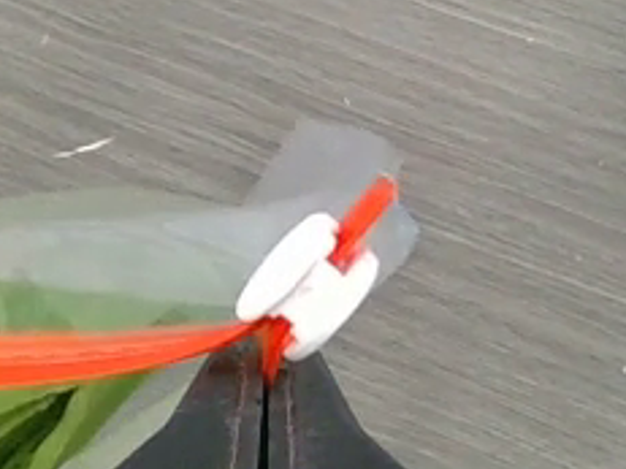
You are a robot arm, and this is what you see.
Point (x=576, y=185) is 0.0 centimetres above the tabletop.
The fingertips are 26.2 centimetres off the tabletop.
